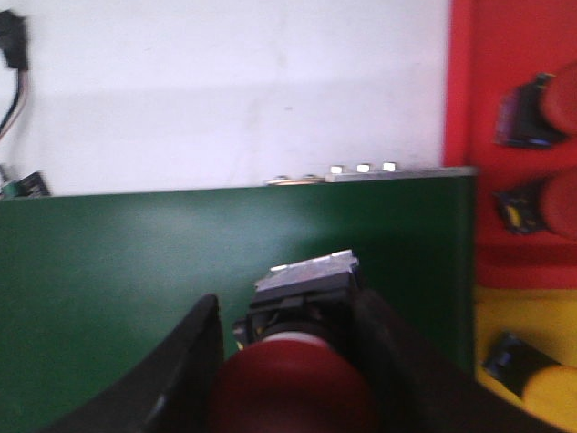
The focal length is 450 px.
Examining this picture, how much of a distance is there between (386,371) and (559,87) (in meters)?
0.194

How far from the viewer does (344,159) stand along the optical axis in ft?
0.997

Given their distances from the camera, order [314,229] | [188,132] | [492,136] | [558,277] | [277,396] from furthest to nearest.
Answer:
[188,132], [492,136], [558,277], [314,229], [277,396]

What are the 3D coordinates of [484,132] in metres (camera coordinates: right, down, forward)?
(0.126, -0.054, 0.290)

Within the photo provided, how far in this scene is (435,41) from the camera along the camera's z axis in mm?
296

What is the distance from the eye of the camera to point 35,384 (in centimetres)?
25.4

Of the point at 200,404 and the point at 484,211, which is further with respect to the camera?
the point at 484,211

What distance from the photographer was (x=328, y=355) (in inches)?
3.39

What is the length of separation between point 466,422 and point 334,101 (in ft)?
0.862

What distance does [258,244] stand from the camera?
240 millimetres

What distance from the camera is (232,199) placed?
24.0cm

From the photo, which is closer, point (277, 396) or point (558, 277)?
point (277, 396)

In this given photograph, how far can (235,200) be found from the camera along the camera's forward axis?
0.240 metres

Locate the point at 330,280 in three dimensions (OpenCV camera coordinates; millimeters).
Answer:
(11, 17, 118)

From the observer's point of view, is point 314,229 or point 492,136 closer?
point 314,229

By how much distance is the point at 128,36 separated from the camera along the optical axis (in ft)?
1.028

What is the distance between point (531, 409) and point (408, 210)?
114mm

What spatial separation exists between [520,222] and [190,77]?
0.229 m

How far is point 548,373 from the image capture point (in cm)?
22.6

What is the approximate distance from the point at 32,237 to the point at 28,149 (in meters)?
0.105

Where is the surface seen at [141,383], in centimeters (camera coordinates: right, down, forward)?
(-2.4, 2.7, 7.5)

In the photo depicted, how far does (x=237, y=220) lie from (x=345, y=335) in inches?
5.53

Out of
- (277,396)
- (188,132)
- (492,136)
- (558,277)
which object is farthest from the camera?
(188,132)
